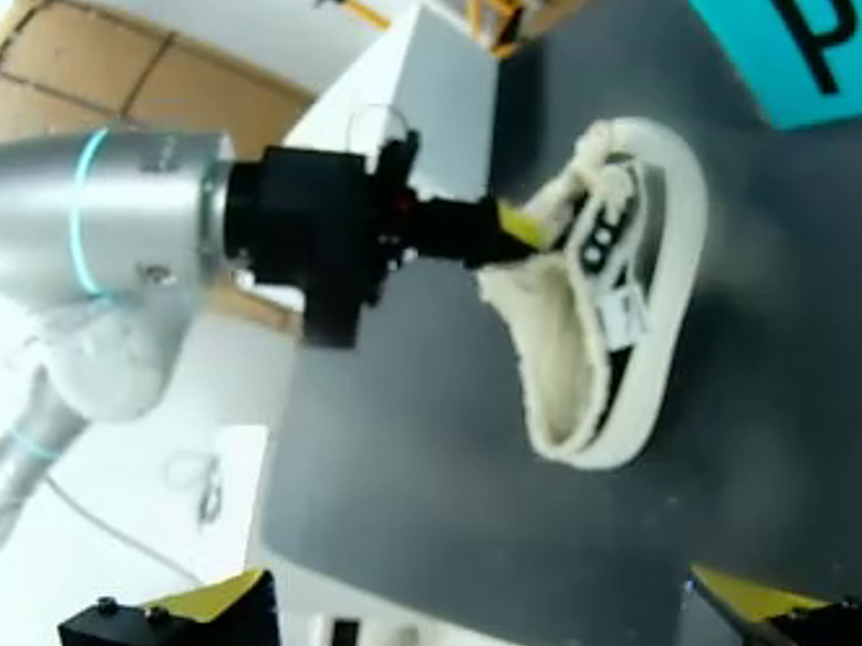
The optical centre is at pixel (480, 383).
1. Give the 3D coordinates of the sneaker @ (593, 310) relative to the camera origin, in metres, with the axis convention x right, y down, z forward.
(0.066, -0.044, 0.312)
